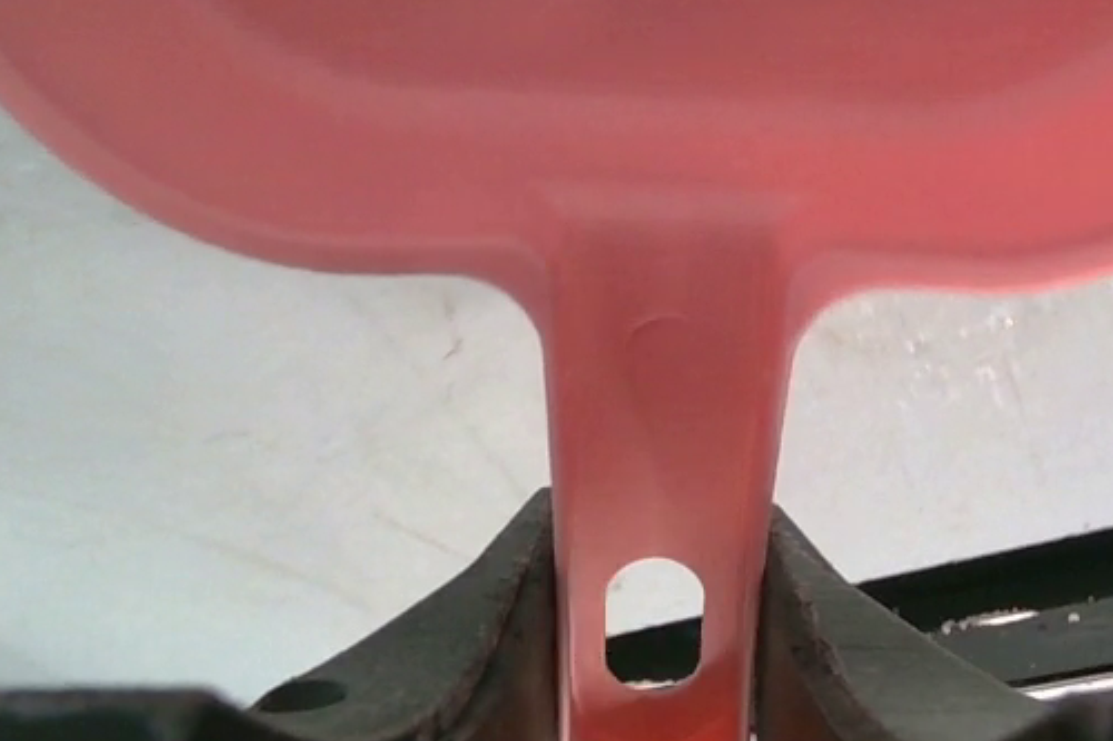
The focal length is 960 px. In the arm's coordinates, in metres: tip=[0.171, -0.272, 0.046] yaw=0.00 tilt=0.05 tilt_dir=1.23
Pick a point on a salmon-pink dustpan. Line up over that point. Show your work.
Salmon-pink dustpan: at (662, 67)
Going straight down, the gripper lands at: (665, 518)
Offset right in the image: about 0.001 m
Offset up in the image: about 0.062 m
Image right, in the arm's axes = (cos(yaw), sin(yaw)) = (cos(0.00), sin(0.00)) = (1.000, 0.000)
Image up, in the arm's axes = (-sin(yaw), cos(yaw)) = (0.000, 1.000)
Move = offset right * image right + offset up * image up = 0.001 * (1.000, 0.000) + 0.062 * (0.000, 1.000) = (0.001, 0.062) m
Target = tip + move = (0.171, -0.272) + (0.001, 0.062) = (0.172, -0.210) m
Length of the move = sqrt(0.001^2 + 0.062^2) = 0.062 m
Lined up before the move (within 0.02 m)? 0.062 >= 0.02, so no
